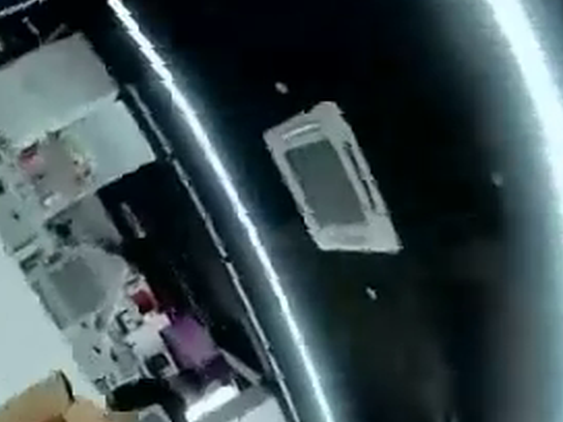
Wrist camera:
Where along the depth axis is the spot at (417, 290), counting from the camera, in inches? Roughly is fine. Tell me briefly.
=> The distance from the camera to the spot at (417, 290) is 112 in.
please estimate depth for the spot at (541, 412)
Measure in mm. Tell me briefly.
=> The depth of the spot at (541, 412) is 2213 mm.
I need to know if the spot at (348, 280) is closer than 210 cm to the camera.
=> nope
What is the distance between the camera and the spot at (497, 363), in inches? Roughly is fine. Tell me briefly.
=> Along the camera's viewing axis, the spot at (497, 363) is 96 in out.
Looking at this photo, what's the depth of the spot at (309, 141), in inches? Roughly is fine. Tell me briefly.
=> Seen from the camera, the spot at (309, 141) lies at a depth of 107 in.
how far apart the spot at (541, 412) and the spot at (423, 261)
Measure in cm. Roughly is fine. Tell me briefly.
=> distance from the spot at (541, 412) to the spot at (423, 261) is roughly 123 cm
